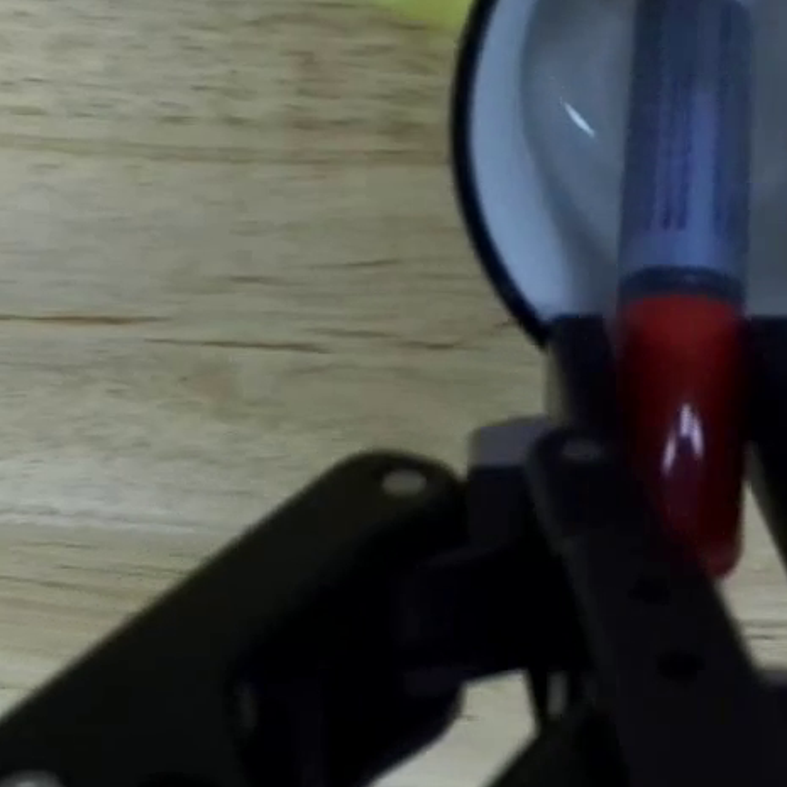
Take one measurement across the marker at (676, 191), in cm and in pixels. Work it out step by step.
True span ≈ 1.7 cm
Edges: (621, 190), (746, 194)
Apparent span = √((746 - 621)² + (194 - 190)²) = 125 px
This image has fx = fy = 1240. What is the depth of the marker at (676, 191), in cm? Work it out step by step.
Depth = focal length × true span / apparent span = 1240 × 1.7 / 125 = 16.9 cm
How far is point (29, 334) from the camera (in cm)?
27.5
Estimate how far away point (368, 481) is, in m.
0.12
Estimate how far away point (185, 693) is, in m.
0.09
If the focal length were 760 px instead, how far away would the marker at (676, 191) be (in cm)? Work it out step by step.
Depth = focal length × true span / apparent span = 760 × 1.7 / 125 = 10.3 cm
